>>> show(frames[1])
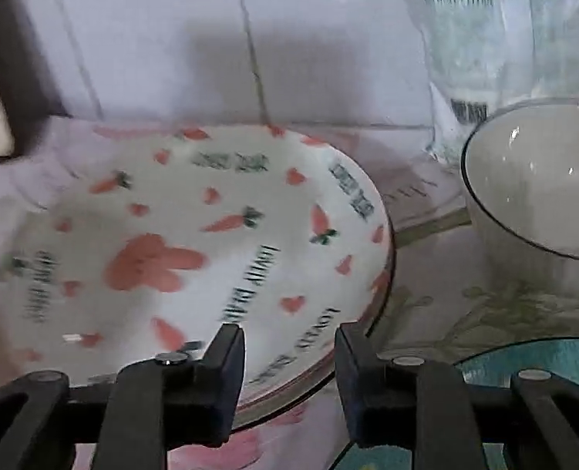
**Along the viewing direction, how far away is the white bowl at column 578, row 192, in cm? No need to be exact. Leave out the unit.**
28

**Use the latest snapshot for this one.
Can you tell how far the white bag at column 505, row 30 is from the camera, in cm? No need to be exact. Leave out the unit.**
28

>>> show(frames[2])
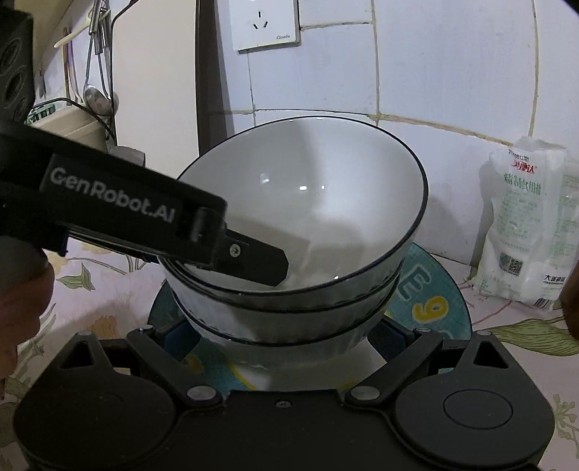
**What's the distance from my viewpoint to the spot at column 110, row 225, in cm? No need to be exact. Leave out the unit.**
6

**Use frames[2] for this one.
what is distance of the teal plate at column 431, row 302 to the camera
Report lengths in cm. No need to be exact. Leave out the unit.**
16

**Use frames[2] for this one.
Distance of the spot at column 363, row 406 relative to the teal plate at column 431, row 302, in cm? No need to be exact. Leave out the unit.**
14

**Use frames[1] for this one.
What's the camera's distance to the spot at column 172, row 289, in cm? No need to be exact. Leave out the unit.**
29

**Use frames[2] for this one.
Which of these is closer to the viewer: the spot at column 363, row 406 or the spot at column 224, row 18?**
spot at column 363, row 406

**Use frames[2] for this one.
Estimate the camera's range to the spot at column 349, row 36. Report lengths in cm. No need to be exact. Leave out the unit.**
20

